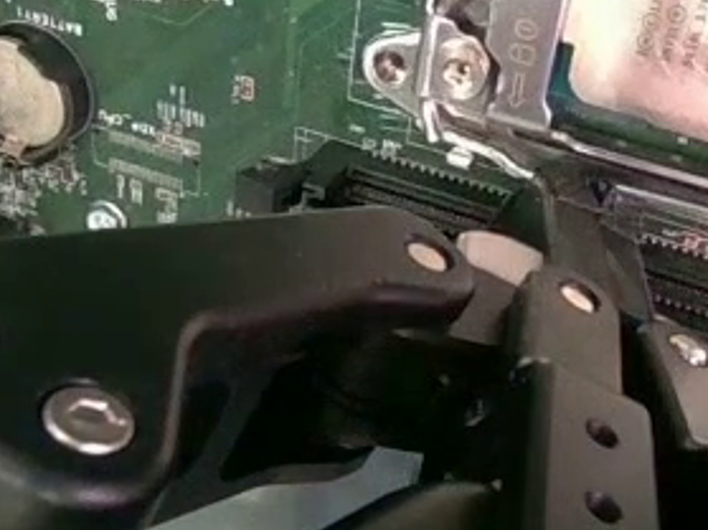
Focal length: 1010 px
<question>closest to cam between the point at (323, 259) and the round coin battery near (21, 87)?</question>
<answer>The point at (323, 259).</answer>
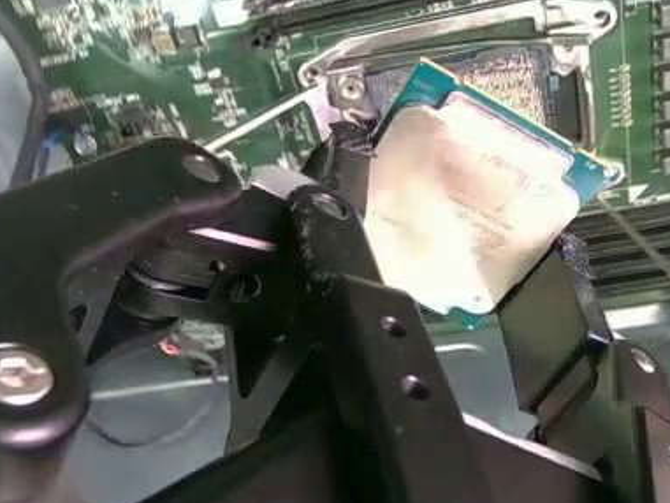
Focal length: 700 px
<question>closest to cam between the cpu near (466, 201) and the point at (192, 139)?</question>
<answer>The cpu near (466, 201).</answer>
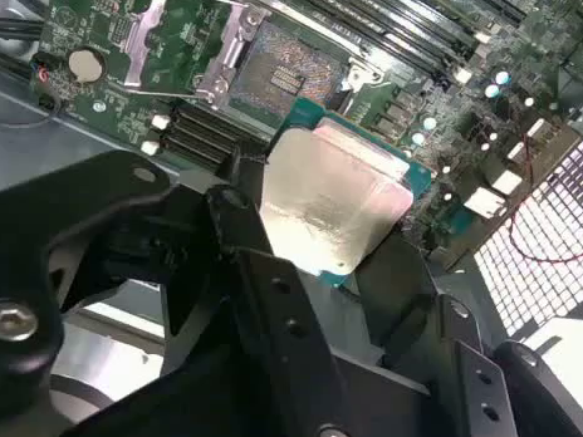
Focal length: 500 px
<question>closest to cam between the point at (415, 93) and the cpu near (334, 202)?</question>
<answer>The cpu near (334, 202).</answer>
